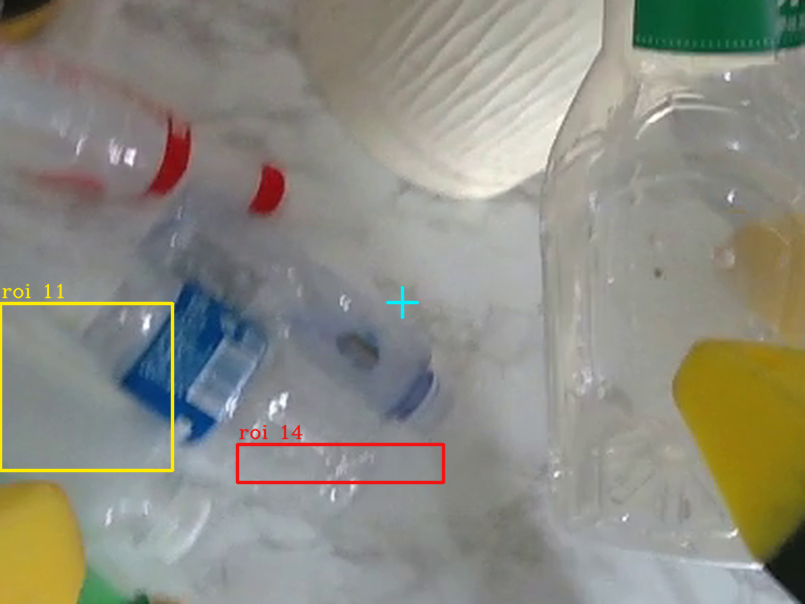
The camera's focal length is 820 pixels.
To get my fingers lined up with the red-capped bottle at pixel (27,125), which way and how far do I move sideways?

Left: 8.1 inches

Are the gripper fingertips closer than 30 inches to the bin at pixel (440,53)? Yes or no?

Yes

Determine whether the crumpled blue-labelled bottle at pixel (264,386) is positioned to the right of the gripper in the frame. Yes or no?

No

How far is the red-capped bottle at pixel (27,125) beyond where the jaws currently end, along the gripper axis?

10.7 inches

